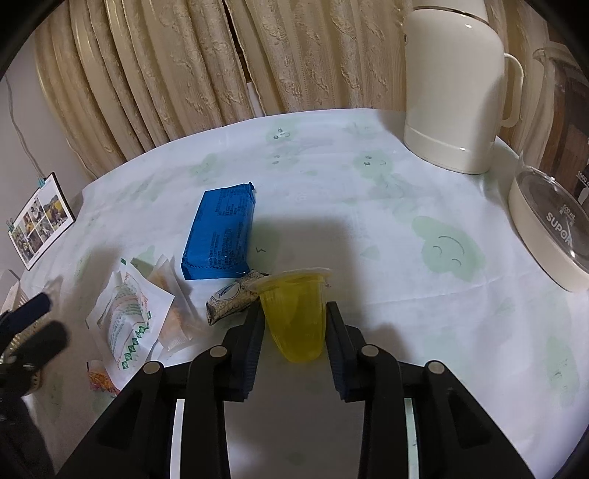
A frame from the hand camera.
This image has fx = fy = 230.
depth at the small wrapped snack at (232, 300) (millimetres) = 129
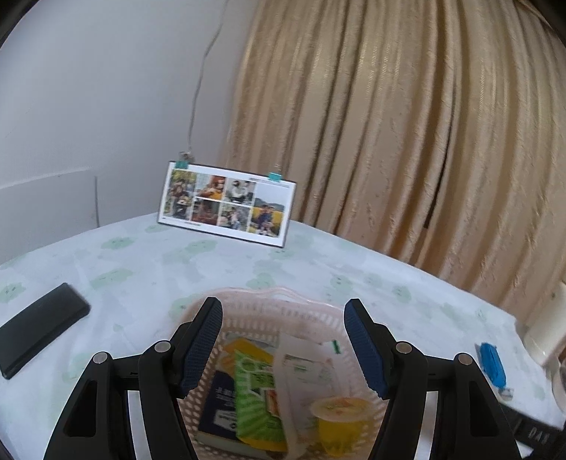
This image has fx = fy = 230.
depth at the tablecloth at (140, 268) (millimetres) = 297
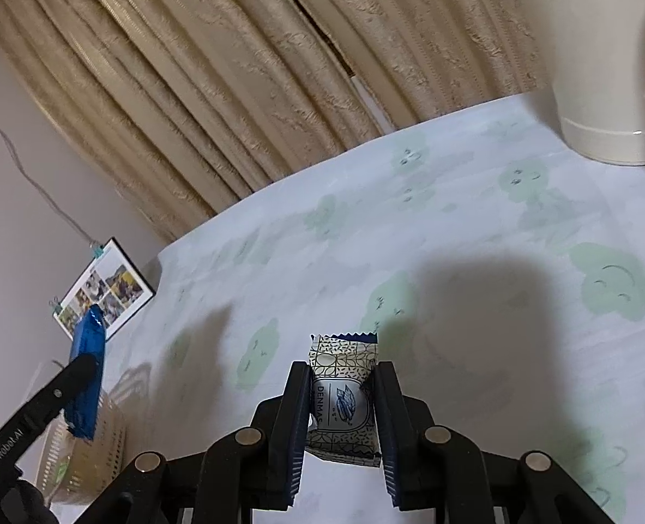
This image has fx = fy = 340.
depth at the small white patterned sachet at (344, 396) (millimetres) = 111
